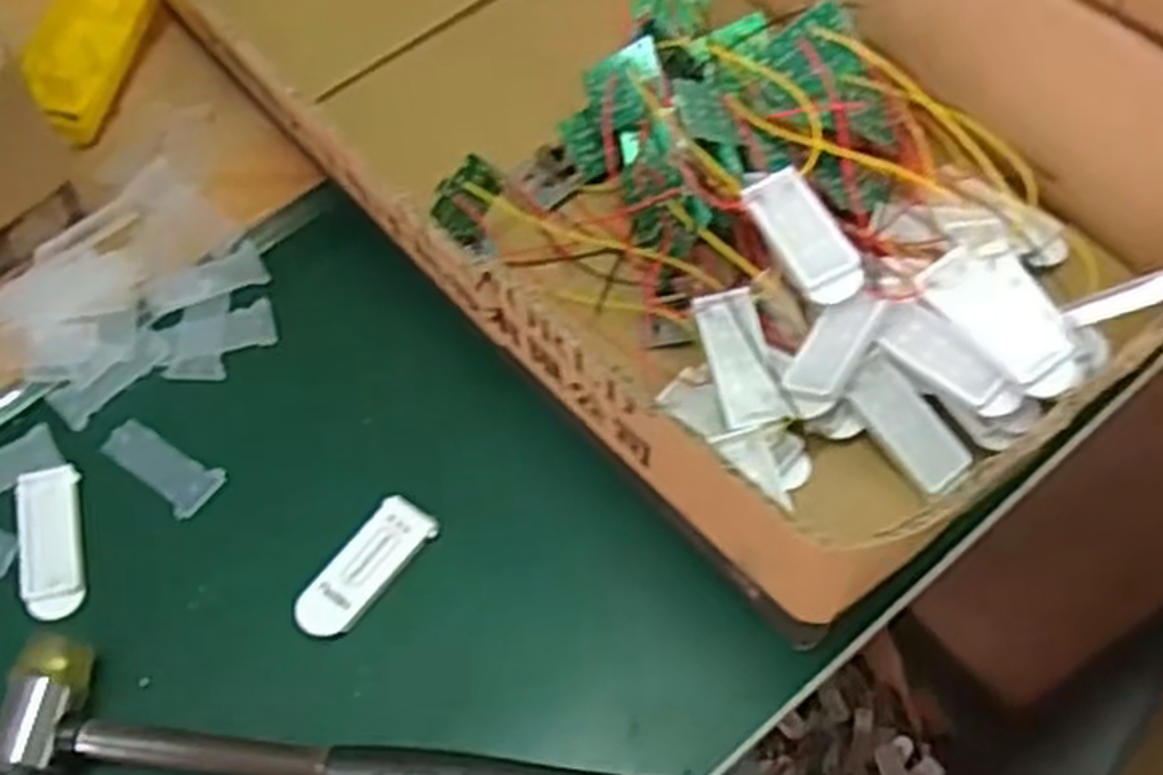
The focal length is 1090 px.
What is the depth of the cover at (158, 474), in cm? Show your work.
Edges: (118, 425), (207, 503)
True size ≈ 4.4 cm
Size in pixels = sqrt((207 - 118)^2 + (503 - 425)^2) = 118 px
Distance = focal length * true size / size in pixels = 1090 * 4.4 / 118 = 40.6 cm
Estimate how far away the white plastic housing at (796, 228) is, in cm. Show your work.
Edges: (761, 177), (850, 299)
True size ≈ 5.3 cm
Size in pixels = sqrt((850 - 761)^2 + (299 - 177)^2) = 151 px
Distance = focal length * true size / size in pixels = 1090 * 5.3 / 151 = 38.3 cm
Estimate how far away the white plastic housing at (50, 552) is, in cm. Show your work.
Edges: (45, 469), (54, 621)
True size ≈ 5.5 cm
Size in pixels = sqrt((54 - 45)^2 + (621 - 469)^2) = 152 px
Distance = focal length * true size / size in pixels = 1090 * 5.5 / 152 = 39.4 cm
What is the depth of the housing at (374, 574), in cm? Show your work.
Edges: (418, 508), (303, 633)
True size ≈ 6.0 cm
Size in pixels = sqrt((418 - 303)^2 + (633 - 508)^2) = 170 px
Distance = focal length * true size / size in pixels = 1090 * 6.0 / 170 = 38.5 cm
